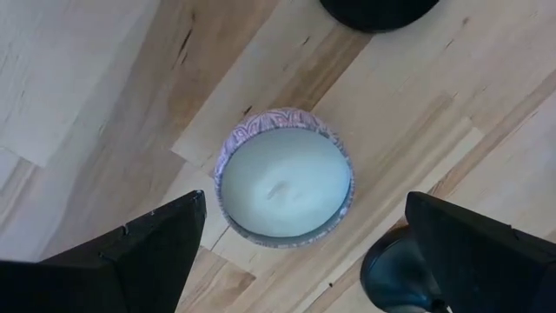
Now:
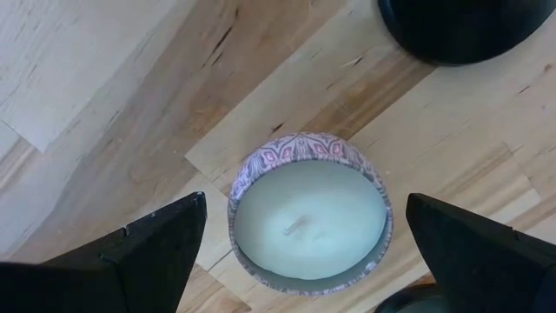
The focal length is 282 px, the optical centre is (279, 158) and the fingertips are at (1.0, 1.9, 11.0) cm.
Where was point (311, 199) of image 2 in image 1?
[285, 164]
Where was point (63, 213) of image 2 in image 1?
[72, 220]
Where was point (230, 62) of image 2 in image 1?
[195, 60]
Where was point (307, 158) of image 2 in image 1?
[270, 128]
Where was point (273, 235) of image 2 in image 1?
[257, 201]
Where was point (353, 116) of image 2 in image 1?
[311, 90]
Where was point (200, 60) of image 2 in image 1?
[169, 63]
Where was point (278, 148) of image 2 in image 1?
[246, 125]
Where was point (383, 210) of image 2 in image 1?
[344, 161]
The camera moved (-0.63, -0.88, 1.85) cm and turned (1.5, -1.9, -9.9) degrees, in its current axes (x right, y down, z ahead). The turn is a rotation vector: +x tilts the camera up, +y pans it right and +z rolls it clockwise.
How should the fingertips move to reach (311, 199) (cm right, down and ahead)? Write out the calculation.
Same point in image 1: (285, 164)
Lens distortion: small
Corrected for the turn = (285, 164) rotated by (-1.5, 1.9, 9.9) degrees = (293, 173)
Disparity in y = 173 − 199 = -26 px
Pixels from centre = 173 − 158 = 15 px
Depth = (focal length × move down − pixels from centre × move ahead) ÷ disparity = (282 × (-0.88) − 15 × 1.85) ÷ (-26) = (-248.16 − 27.75) ÷ (-26) = -275.91 ÷ (-26) = 10.6 cm
Right of the camera = (x − centre x) × depth ÷ focal length = (311 − 279) × 10.6 ÷ 282 = 1.2 cm
Down from the camera = (y − centre y) × depth ÷ focal length = (199 − 158) × 10.6 ÷ 282 = 1.5 cm
From the fingertips = (right, down, depth) − fingertips = (1.2, 1.5, 10.6) − (1.0, 1.9, 11.0) = (0.2, -0.4, -0.4) cm
Between the fingers? yes
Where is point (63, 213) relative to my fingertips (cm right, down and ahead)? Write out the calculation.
Same point in image 1: (72, 220)
Lens distortion: small
Corrected for the turn = (72, 220) rotated by (-1.5, 1.9, 9.9) degrees = (77, 191)
Disparity in y = 191 − 213 = -22 px
Pixels from centre = 191 − 158 = 33 px
Depth = (focal length × move down − pixels from centre × move ahead) ÷ disparity = (282 × (-0.88) − 33 × 1.85) ÷ (-22) = (-248.16 − 61.05) ÷ (-22) = -309.21 ÷ (-22) = 14.1 cm
Right of the camera ≈ -11.0 cm
Down from the camera ≈ 2.8 cm
From the fingertips = (right, down, depth) − fingertips = (-11.0, 2.8, 14.1) − (1.0, 1.9, 11.0) = (-12.0, 0.9, 3.1) cm
Between the fingers? no
